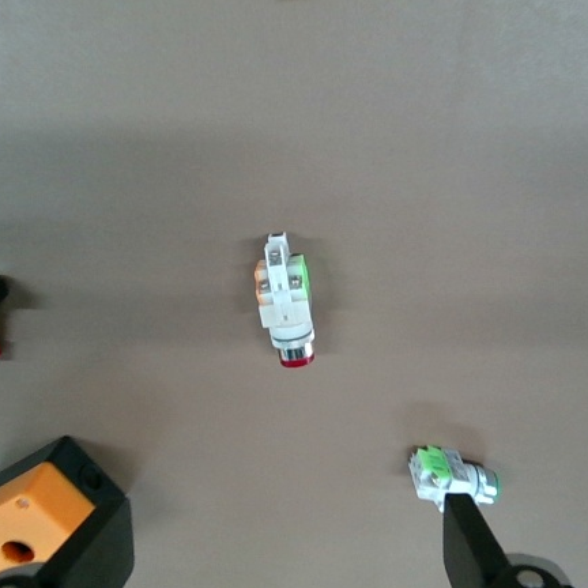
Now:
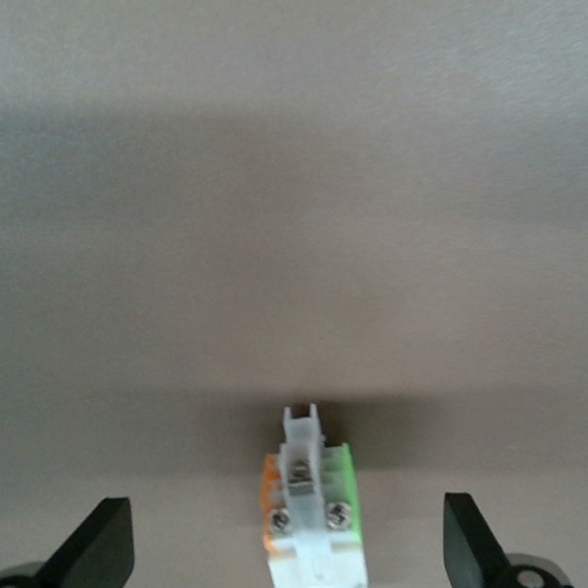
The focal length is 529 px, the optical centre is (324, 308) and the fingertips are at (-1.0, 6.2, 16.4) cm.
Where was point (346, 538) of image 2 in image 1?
[299, 293]
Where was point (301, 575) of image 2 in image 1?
[275, 315]
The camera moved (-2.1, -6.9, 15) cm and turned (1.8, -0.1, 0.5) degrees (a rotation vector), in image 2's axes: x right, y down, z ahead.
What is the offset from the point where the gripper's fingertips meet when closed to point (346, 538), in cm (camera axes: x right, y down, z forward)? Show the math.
In image 1: (299, 293)
Lens distortion: small
Corrected for the turn = (299, 293) rotated by (-1.8, 0.1, -0.5) degrees = (300, 310)
Disparity in y = 310 − 538 = -228 px
Pixels from centre = 310 − 308 = 2 px
Depth = (focal length × move down − pixels from centre × move ahead) / disparity = (529 × (-6.9) − 2 × 15) / (-228) = (-3650.1 − 30) / (-228) = -3680.1 / (-228) = 16.1 cm
Right of the camera = (x − centre x) × depth / focal length = (346 − 324) × 16.1 / 529 = 0.7 cm
Down from the camera = (y − centre y) × depth / focal length = (538 − 308) × 16.1 / 529 = 7.0 cm
From the fingertips = (right, down, depth) − fingertips = (0.7, 7.0, 16.1) − (-1.0, 6.2, 16.4) = (1.7, 0.8, -0.3) cm
Is that point where the fingertips would close? yes
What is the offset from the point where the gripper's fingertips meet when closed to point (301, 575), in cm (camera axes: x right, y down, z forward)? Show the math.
In image 1: (275, 315)
Lens distortion: small
Corrected for the turn = (275, 315) rotated by (-1.8, 0.1, -0.5) degrees = (276, 332)
Disparity in y = 332 − 575 = -243 px
Pixels from centre = 332 − 308 = 24 px
Depth = (focal length × move down − pixels from centre × move ahead) / disparity = (529 × (-6.9) − 24 × 15) / (-243) = (-3650.1 − 360) / (-243) = -4010.1 / (-243) = 16.5 cm
Right of the camera = (x − centre x) × depth / focal length = (301 − 324) × 16.5 / 529 = -0.7 cm
Down from the camera = (y − centre y) × depth / focal length = (575 − 308) × 16.5 / 529 = 8.3 cm
From the fingertips = (right, down, depth) − fingertips = (-0.7, 8.3, 16.5) − (-1.0, 6.2, 16.4) = (0.3, 2.1, 0.1) cm
Is that point where the fingertips would close? no
